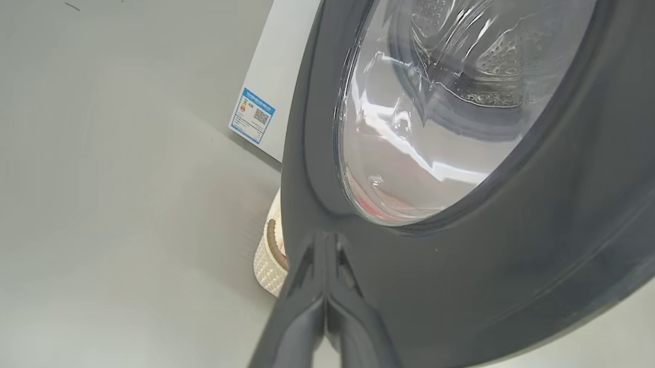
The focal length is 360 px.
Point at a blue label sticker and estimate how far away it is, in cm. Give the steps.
Position in the image: (252, 119)
Edge pixels: (236, 108), (268, 124)
Size in pixels = √((268 - 236)² + (124 - 108)²) = 36 px
Actual size ≈ 6.2 cm
Depth = focal length · actual size / size in pixels = 360 · 6.2 / 36 = 62.0 cm
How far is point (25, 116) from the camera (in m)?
0.44
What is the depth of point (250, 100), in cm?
58.2
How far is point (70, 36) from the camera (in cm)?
51.4
